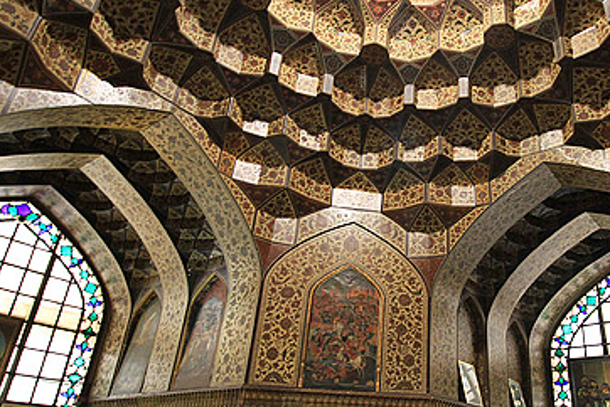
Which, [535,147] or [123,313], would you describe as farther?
[123,313]

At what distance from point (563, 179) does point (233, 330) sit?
6781 mm

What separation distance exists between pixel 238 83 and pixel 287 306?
4.21 metres

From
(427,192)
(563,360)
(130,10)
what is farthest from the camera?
(563,360)

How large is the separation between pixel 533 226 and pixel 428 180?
101 inches

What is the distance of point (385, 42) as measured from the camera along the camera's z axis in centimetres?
1022

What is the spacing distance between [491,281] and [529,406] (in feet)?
10.8

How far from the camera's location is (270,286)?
10494mm

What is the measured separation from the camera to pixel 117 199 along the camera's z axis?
11.7 m

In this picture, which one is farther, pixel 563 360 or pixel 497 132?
pixel 563 360

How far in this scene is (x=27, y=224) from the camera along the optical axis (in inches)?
523

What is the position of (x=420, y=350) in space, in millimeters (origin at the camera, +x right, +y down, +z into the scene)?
(2178, 2777, 9936)

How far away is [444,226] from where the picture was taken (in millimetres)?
10699

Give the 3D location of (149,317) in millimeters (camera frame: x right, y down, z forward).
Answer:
(-3507, 2648, 13278)

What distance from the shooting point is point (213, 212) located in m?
10.9

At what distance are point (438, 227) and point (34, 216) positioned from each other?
9025 mm

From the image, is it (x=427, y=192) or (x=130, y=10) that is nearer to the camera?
(x=130, y=10)

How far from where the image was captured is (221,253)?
11369 millimetres

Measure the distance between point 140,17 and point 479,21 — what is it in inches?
228

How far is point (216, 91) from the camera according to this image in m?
10.3

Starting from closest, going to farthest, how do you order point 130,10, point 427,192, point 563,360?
point 130,10, point 427,192, point 563,360

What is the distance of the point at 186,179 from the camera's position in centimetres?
1064

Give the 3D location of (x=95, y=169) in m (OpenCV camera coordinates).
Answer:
(-3.90, -0.64, 11.22)
